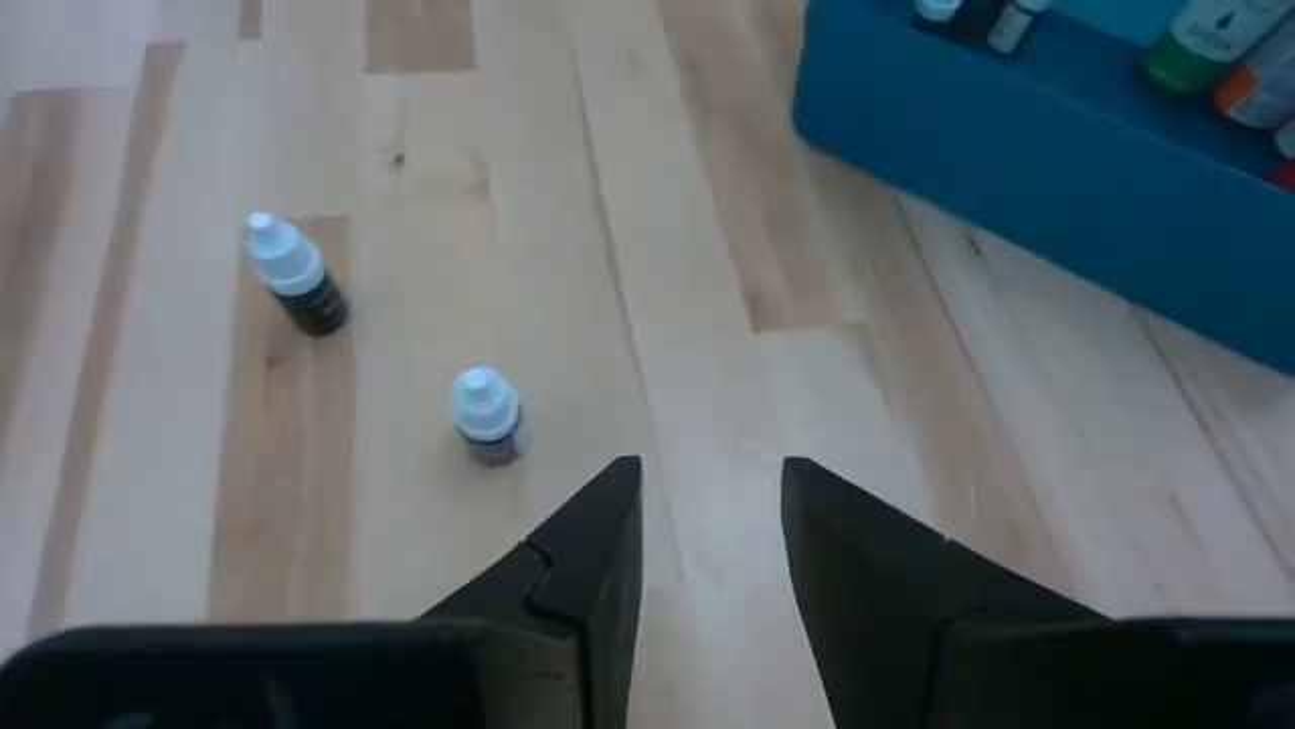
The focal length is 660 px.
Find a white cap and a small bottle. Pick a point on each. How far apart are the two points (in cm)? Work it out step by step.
White cap: at (488, 406), depth ≈ 17.4 cm
Small bottle: at (286, 252), depth ≈ 18.8 cm
Offset across the image ≈ 7.5 cm
Depth offset = 18.8 − 17.4 = 1.4 cm
Distance = √(offset across the image² + depth offset²) = √(7.5² + 1.4²) = 7.6 cm
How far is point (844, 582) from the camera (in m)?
0.08
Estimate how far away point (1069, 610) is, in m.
0.06
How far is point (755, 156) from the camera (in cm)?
27.8
